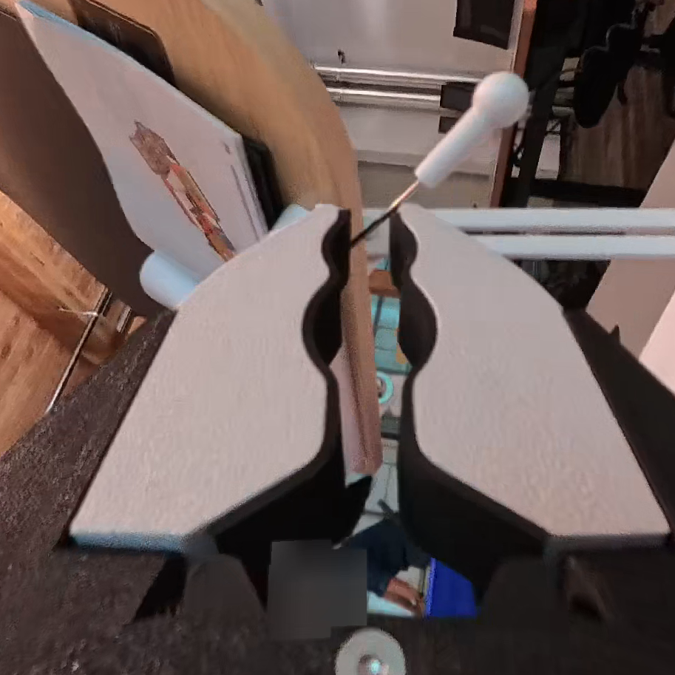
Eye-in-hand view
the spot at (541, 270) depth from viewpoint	4.329 m
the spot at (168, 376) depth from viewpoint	0.086 m
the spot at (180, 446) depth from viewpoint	0.077 m
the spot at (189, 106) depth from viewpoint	0.149 m
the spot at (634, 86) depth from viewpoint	3.079 m
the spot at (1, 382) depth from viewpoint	3.817 m
